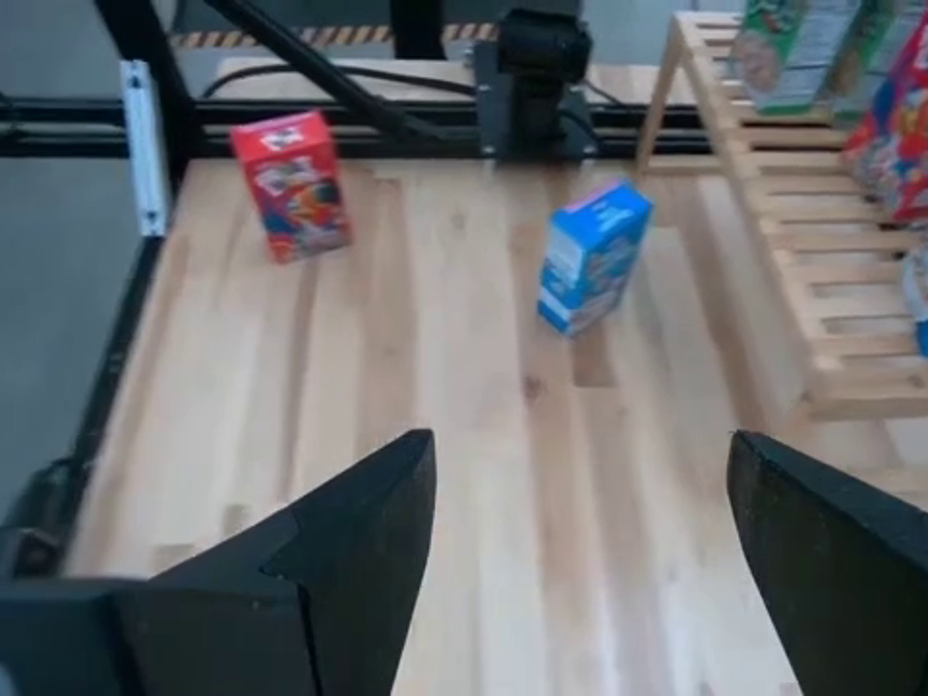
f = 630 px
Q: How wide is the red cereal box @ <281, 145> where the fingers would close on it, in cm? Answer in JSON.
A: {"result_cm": 7.0}
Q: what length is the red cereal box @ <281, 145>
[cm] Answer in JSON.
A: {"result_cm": 12.5}
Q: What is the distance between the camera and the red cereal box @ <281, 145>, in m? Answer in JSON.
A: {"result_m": 0.498}
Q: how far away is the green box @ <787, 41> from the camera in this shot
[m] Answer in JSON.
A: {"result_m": 0.440}
